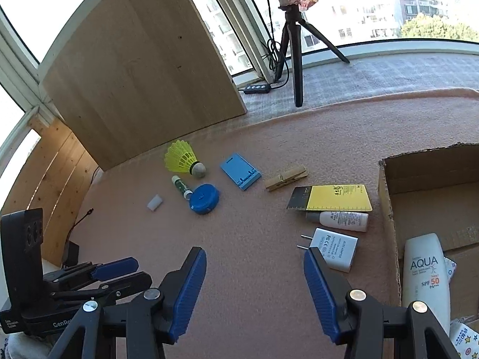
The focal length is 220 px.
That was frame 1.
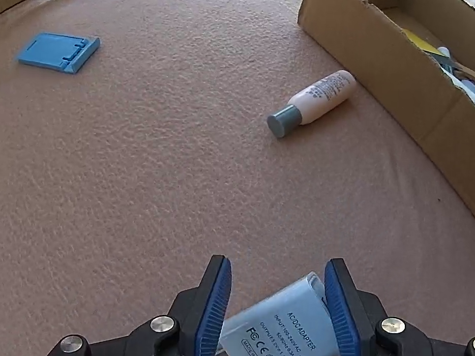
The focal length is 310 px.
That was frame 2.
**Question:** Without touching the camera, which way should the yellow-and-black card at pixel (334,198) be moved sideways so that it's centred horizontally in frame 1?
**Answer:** left

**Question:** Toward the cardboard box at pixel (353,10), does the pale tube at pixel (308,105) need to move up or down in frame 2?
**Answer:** up

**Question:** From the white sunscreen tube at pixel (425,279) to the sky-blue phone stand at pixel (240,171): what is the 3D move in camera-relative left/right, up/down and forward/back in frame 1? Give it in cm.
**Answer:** left: 16.7, up: 10.8 and forward: 20.6

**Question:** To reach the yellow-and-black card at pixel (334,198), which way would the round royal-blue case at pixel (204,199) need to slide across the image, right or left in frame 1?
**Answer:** right

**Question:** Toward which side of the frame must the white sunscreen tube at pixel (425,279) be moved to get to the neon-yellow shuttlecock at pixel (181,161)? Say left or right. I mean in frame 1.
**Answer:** left

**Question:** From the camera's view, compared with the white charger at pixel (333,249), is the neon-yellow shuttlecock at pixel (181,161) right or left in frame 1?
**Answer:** left

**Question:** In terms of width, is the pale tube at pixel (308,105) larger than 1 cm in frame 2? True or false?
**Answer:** true

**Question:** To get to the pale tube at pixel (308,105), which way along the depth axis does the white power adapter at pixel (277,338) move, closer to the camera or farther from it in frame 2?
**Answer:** farther

